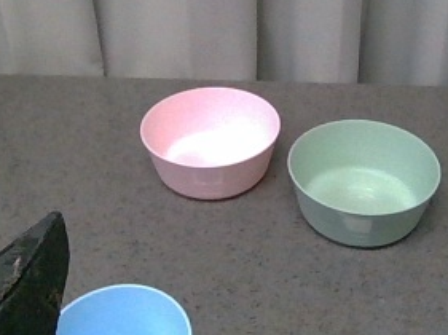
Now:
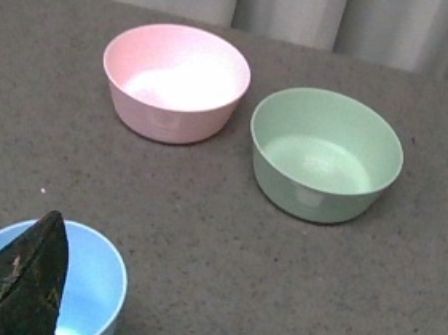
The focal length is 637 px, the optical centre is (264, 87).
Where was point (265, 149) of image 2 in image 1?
[306, 187]
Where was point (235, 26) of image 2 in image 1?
[260, 78]
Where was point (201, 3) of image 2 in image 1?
[224, 64]
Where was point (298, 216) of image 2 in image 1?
[351, 244]
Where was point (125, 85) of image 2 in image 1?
[165, 153]
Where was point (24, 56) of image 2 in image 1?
[70, 146]
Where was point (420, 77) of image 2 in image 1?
[447, 89]
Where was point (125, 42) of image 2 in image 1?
[158, 114]
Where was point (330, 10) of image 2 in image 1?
[347, 43]
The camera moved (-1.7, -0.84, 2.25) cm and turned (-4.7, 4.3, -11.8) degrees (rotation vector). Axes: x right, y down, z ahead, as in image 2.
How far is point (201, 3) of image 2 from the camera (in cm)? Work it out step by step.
In image 1: (224, 64)
Lens distortion: small
Without the rotation = (224, 64) rotated by (4.7, -4.3, 11.8) degrees = (187, -1)
Shift in x = 187 − 201 = -14 px
Pixels from centre = 187 − 264 = -77 px
Depth = (focal length × move right − pixels from centre × move ahead) / shift = (637 × (-1.7) − (-77) × 2.25) / (-14) = (-1082.9 − (-173.25)) / (-14) = -909.65 / (-14) = 65.0 cm
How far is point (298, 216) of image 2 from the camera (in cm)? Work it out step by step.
In image 1: (351, 244)
Lens distortion: small
Without the rotation = (351, 244) rotated by (4.7, -4.3, 11.8) degrees = (274, 198)
Shift in x = 274 − 298 = -24 px
Pixels from centre = 274 − 264 = 10 px
Depth = (focal length × move right − pixels from centre × move ahead) / shift = (637 × (-1.7) − 10 × 2.25) / (-24) = (-1082.9 − 22.5) / (-24) = -1105.4 / (-24) = 46.1 cm
